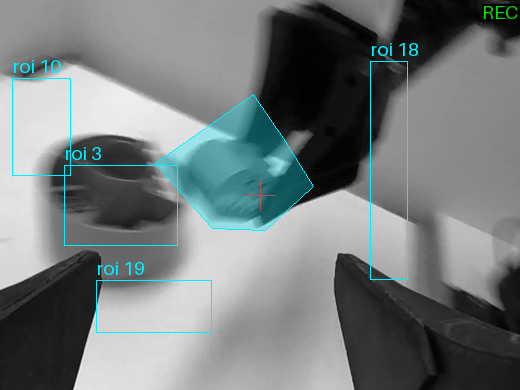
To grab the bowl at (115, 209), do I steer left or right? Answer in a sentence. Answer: Relative to the gripper, the bowl at (115, 209) is on the left.
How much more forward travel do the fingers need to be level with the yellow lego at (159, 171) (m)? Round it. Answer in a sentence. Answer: Looking down the gripper's axis, the fingertips are behind the yellow lego at (159, 171) by 0.23 m.
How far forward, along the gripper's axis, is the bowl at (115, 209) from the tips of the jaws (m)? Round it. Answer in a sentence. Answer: Depth-wise, along the approach, the bowl at (115, 209) lies in front of the fingers by 0.20 m.
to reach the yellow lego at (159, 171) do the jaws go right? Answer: no
